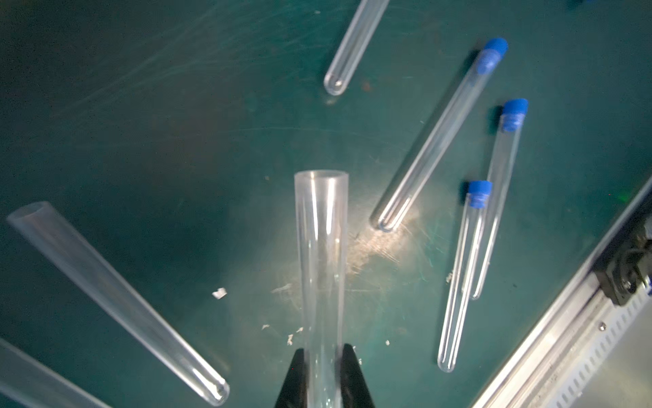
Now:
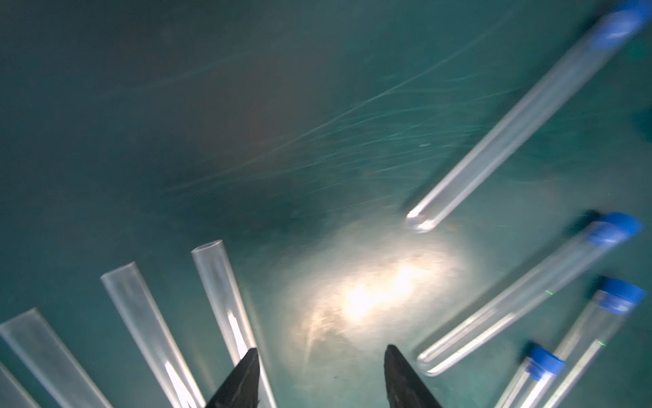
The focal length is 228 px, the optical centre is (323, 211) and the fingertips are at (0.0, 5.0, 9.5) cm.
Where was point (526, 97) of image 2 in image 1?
out of view
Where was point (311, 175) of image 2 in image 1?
[220, 62]
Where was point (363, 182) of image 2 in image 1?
[273, 60]
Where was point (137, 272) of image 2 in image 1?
[52, 211]
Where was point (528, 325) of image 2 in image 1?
[458, 167]
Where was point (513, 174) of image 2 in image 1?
[401, 26]
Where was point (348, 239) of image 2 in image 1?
[278, 120]
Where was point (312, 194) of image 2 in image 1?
[228, 81]
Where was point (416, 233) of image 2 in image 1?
[333, 96]
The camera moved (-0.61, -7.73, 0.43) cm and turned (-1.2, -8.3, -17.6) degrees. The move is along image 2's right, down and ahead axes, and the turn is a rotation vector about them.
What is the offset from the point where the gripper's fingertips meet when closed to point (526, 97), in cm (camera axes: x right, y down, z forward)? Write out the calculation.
Match in image 1: out of view, so can't triangulate
Depth ≈ 13.2 cm
Right of the camera ≈ 11.8 cm
Down from the camera ≈ -6.2 cm
Offset = (right, down, depth) - fingertips = (11.8, -6.2, 13.2) - (0.0, 5.0, 9.5) = (11.8, -11.2, 3.7) cm
Would closing now pinch that exact spot? no
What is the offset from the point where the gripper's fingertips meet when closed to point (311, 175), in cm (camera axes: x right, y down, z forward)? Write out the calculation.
Match in image 1: (220, 62)
Lens distortion: small
Without the rotation = (220, 62) rotated by (1.2, 8.3, 17.6) degrees = (304, 42)
Parallax in y = 42 - 175 = -133 px
Pixels from centre = 42 - 211 = -169 px
Depth = (focal length × move down - pixels from centre × move ahead) / parallax = (228 × (-7.73) - (-169) × 0.43) / (-133) = (-1762.44 - (-72.67)) / (-133) = -1689.77 / (-133) = 12.7 cm
Right of the camera = (x - centre x) × depth / focal length = (311 - 323) × 12.7 / 228 = -0.7 cm
Down from the camera = (y - centre y) × depth / focal length = (175 - 211) × 12.7 / 228 = -2.0 cm
Offset = (right, down, depth) - fingertips = (-0.7, -2.0, 12.7) - (0.0, 5.0, 9.5) = (-0.7, -7.0, 3.2) cm
Would closing now pinch that exact spot? no
